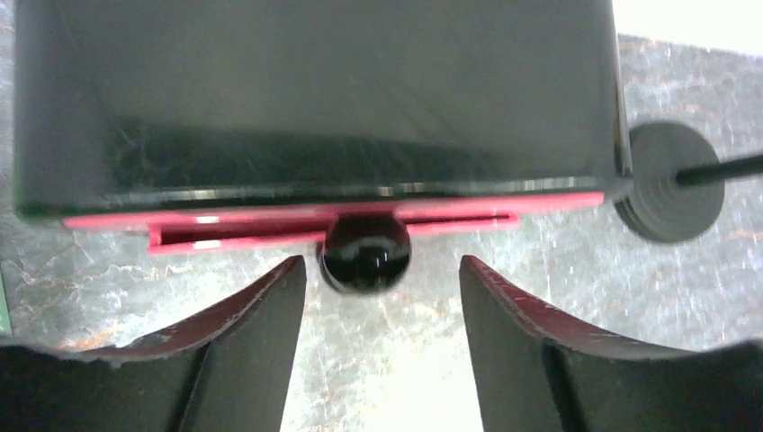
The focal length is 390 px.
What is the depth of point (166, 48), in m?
0.099
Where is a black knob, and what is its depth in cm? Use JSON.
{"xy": [366, 247], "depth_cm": 12.6}
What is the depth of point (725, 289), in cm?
35.1
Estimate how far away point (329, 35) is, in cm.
10.7
